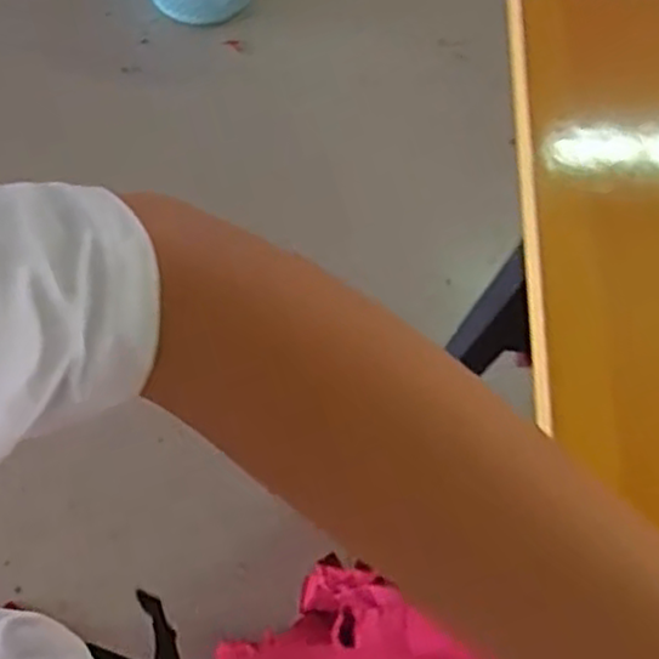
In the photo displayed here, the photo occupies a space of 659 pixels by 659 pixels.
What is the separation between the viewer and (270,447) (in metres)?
0.252

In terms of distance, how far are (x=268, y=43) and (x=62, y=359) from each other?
3.665 ft

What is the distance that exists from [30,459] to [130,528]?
0.155 meters

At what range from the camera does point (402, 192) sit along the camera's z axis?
130.2 cm

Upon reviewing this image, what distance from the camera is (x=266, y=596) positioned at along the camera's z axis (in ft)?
3.435

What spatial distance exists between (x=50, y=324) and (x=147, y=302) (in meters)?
0.034

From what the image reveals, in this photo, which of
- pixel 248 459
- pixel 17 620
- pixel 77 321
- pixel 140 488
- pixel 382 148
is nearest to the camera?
pixel 77 321

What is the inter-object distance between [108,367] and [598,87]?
38.0cm

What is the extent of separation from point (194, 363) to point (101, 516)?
82.2 cm

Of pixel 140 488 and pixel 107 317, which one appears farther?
pixel 140 488

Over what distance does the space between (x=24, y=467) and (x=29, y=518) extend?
0.067 meters

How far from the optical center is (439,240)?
1.330 metres

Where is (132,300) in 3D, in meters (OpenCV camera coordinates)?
(-0.060, -0.009, 0.245)

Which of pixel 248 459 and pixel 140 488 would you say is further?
pixel 140 488

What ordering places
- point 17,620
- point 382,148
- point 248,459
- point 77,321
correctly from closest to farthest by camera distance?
point 77,321
point 248,459
point 17,620
point 382,148

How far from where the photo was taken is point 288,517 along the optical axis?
1.047 metres

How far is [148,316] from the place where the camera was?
0.250 m

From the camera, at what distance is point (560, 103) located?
19.82 inches

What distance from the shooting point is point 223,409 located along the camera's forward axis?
0.844 feet

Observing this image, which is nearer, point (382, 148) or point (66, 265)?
point (66, 265)

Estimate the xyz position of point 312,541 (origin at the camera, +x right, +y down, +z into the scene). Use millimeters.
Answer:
(-25, 263, 1055)

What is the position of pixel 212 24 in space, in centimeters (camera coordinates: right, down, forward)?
(-18.8, -49.4, 127.7)

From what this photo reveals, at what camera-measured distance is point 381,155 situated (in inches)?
49.91
